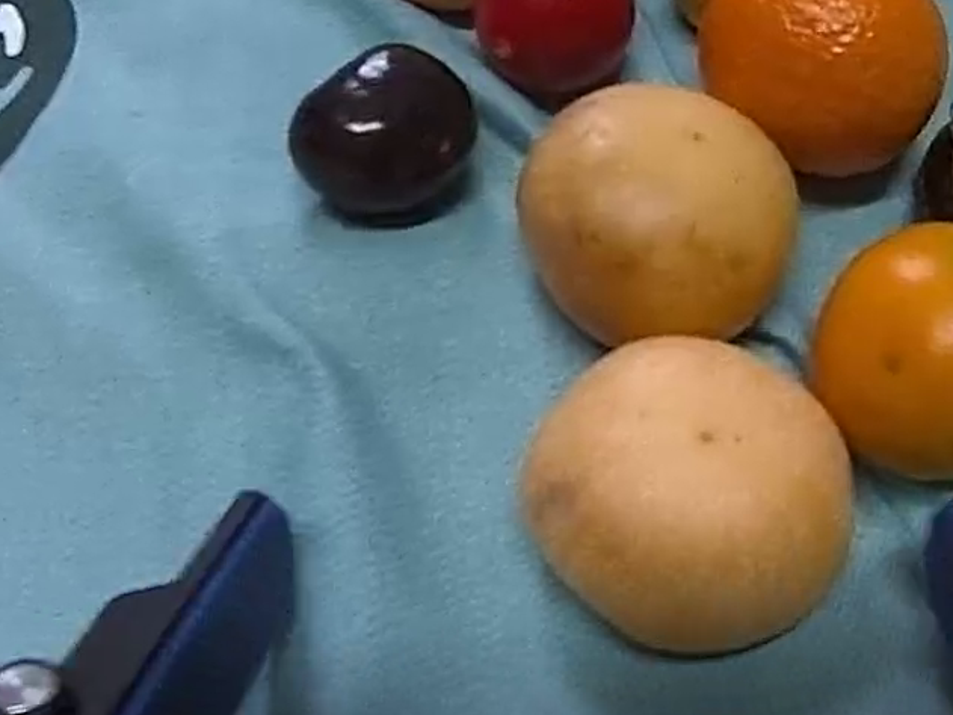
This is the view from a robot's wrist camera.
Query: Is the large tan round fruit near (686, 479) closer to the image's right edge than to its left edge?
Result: yes
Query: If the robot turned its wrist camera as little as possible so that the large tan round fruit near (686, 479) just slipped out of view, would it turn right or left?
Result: left
